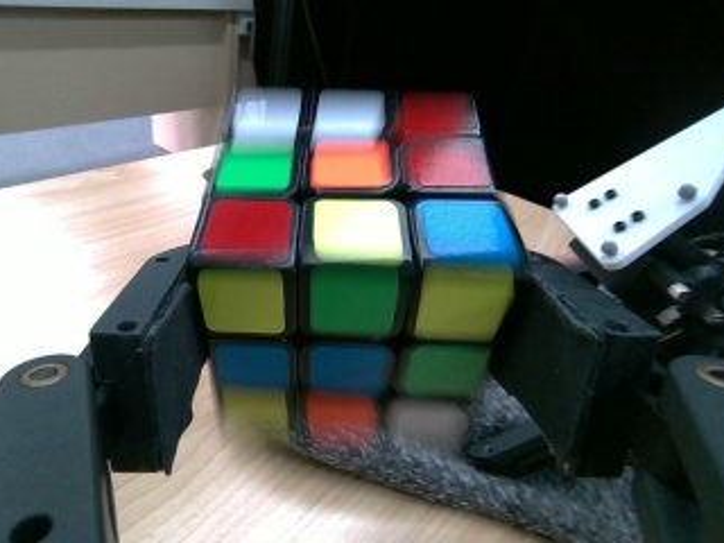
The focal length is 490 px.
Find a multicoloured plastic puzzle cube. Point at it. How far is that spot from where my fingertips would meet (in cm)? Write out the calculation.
Where the fingertips would meet: pixel (337, 304), depth ≈ 11.4 cm
Multicoloured plastic puzzle cube: pixel (358, 261), depth ≈ 8.6 cm
Forward = object depth - fingertip depth = 8.6 - 11.4 = -2.8 cm
Right of the fingertips ≈ 0.1 cm
Down from the fingertips ≈ -0.9 cm
Straight-line distance = √(forward² + right² + down²) = √((-2.8)² + 0.1² + (-0.9)²) = 2.9 cm
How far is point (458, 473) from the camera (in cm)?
22.9
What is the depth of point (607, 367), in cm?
6.9
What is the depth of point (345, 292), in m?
0.090
